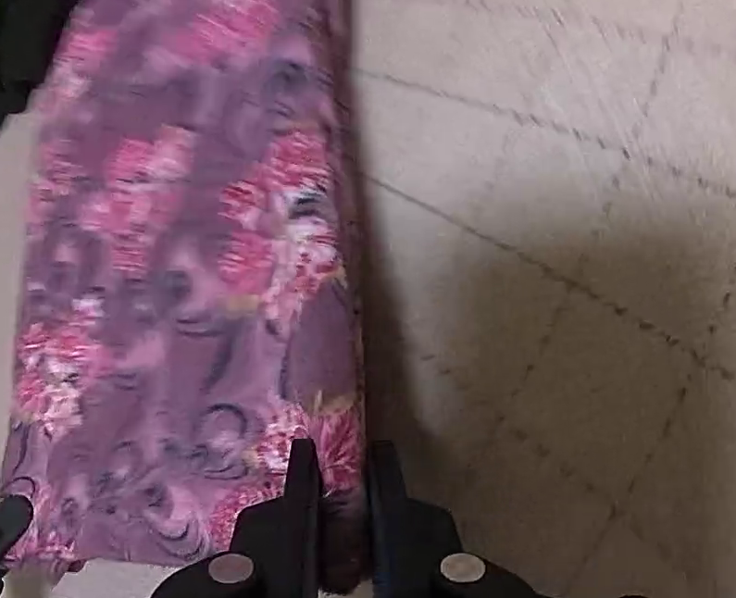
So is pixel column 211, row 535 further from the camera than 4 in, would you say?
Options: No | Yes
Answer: Yes
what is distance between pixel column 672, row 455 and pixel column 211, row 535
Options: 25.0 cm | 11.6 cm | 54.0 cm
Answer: 11.6 cm
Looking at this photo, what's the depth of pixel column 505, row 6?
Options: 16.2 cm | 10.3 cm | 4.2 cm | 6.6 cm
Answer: 16.2 cm
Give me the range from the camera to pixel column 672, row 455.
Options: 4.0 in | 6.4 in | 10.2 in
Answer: 4.0 in
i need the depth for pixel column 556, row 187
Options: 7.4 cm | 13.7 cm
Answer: 13.7 cm
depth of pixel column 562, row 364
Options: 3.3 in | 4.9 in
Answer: 4.9 in
